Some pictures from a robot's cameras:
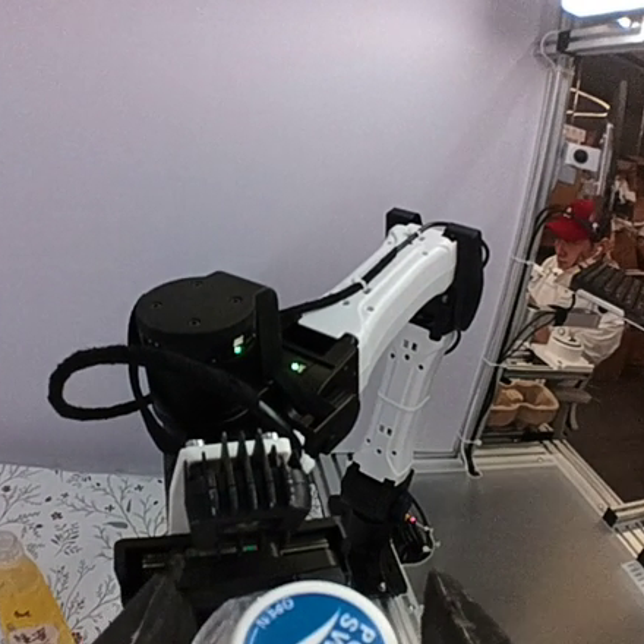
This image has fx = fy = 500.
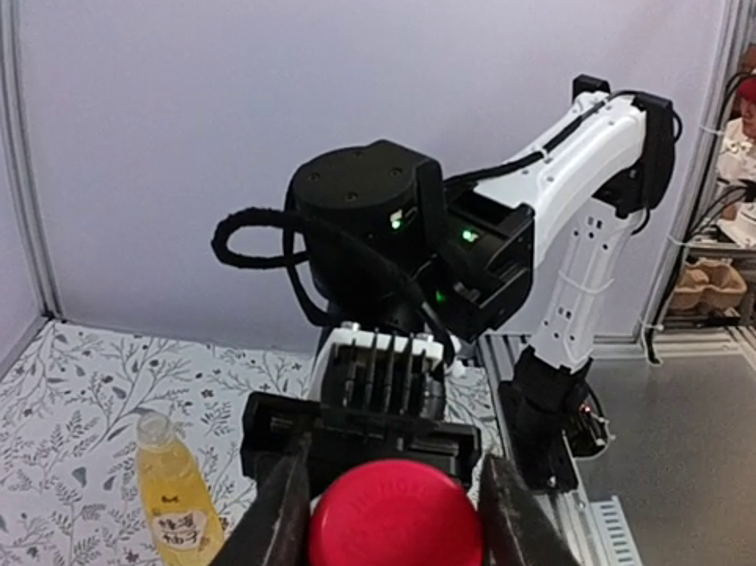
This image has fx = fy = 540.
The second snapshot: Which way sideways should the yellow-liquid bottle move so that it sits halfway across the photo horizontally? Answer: Right
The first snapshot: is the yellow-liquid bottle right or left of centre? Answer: Left
